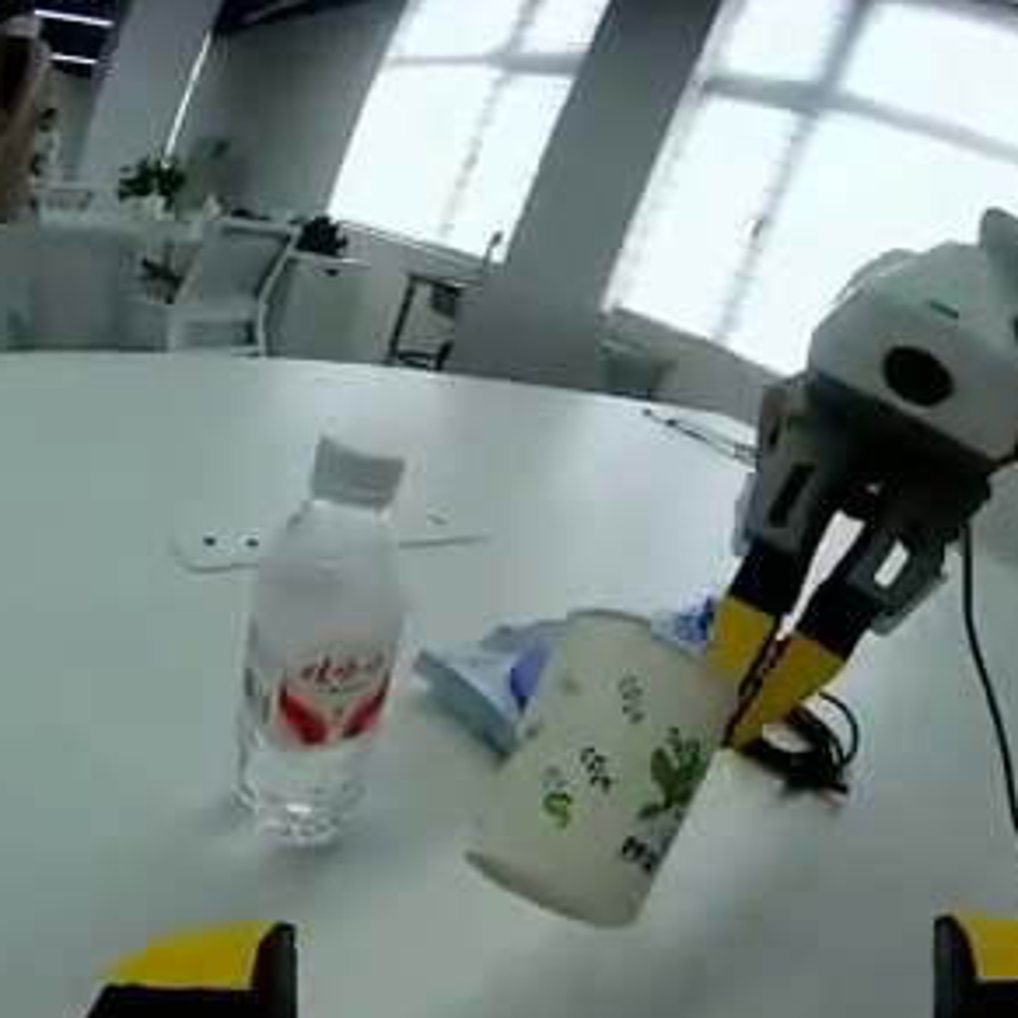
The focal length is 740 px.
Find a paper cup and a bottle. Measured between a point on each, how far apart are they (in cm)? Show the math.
Paper cup: at (620, 725), depth ~ 20.7 cm
Bottle: at (327, 592), depth ~ 24.2 cm
Gap in the image plane ~ 10.9 cm
Depth gap = 24.2 - 20.7 = 3.5 cm
Distance = sqrt(gap in the image plane**2 + depth gap**2) = sqrt(10.9**2 + 3.5**2) = 11.4 cm
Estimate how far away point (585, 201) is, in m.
2.953
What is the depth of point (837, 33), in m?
2.238
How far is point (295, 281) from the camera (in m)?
2.883
